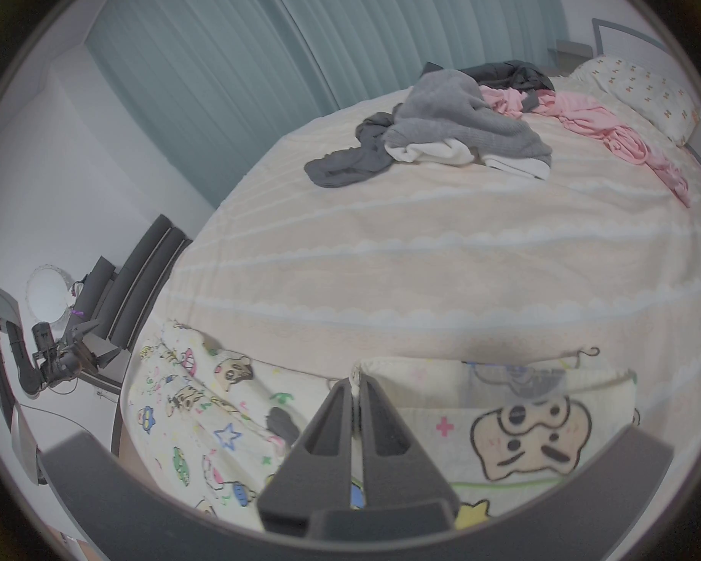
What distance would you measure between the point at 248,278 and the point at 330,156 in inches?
9.46

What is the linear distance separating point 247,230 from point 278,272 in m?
0.189

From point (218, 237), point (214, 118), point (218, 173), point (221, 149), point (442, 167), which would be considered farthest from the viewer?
point (218, 173)

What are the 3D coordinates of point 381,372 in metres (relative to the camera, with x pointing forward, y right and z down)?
(0.115, 0.019, 0.057)

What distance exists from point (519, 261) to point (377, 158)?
236 millimetres

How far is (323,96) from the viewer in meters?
0.972

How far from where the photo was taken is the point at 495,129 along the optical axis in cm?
16.2

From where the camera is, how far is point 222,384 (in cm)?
15.4

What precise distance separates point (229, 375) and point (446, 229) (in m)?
0.247

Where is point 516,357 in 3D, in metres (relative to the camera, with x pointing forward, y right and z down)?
(0.098, 0.106, 0.050)

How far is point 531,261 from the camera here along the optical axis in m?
0.125

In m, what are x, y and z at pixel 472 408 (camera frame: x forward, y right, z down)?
(0.086, 0.067, 0.070)

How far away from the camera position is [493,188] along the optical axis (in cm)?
17.7

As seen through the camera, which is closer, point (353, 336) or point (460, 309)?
point (460, 309)

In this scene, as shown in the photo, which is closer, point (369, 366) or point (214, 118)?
point (369, 366)

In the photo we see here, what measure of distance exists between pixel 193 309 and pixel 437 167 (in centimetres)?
45.2

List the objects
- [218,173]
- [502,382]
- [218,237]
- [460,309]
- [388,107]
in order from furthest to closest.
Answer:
[218,173] > [388,107] > [218,237] > [460,309] > [502,382]

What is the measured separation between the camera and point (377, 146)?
0.877 feet

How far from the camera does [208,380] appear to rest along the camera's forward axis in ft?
0.587

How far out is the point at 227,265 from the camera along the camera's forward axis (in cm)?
31.8

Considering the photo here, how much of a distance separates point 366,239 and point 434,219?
0.245 feet

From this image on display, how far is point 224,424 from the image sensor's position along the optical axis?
5.13 inches

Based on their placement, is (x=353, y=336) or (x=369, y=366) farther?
(x=353, y=336)
